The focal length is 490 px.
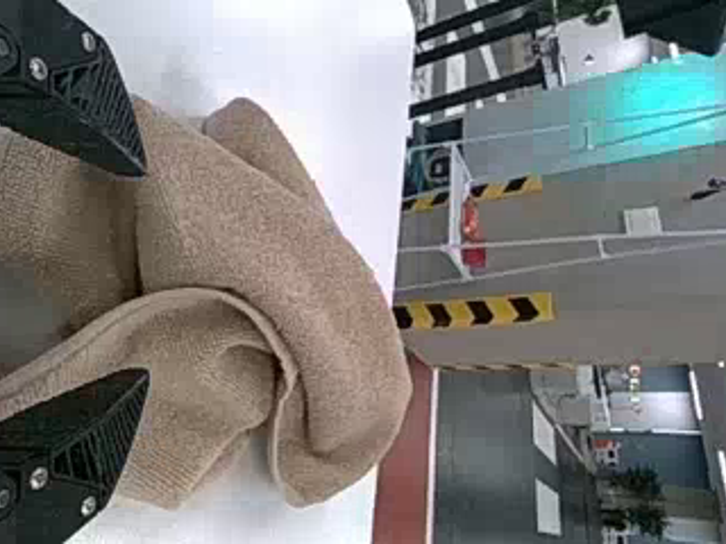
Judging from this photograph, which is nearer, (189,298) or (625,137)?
(189,298)

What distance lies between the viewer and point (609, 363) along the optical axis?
2.571 metres

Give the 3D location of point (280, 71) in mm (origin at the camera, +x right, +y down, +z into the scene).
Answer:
(-75, -179, 433)

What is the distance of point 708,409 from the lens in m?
11.425

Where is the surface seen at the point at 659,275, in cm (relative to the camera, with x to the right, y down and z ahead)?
(113.2, 1.3, 195.7)

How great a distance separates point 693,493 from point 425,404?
43.204 ft

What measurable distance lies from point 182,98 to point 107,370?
193 millimetres

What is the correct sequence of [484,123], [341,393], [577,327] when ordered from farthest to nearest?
1. [484,123]
2. [577,327]
3. [341,393]

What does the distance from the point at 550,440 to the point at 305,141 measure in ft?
26.392

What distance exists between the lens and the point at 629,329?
2173 millimetres

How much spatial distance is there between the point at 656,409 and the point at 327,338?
15.083m

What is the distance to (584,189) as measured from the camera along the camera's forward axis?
7.444 feet

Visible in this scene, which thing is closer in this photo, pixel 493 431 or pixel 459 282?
pixel 459 282

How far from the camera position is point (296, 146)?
17.25 inches

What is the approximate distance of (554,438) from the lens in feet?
26.422

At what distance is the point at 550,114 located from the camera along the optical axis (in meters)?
2.601

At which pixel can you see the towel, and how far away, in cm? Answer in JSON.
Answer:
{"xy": [298, 295], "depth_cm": 25.0}

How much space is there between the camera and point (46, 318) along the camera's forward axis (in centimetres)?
22.3
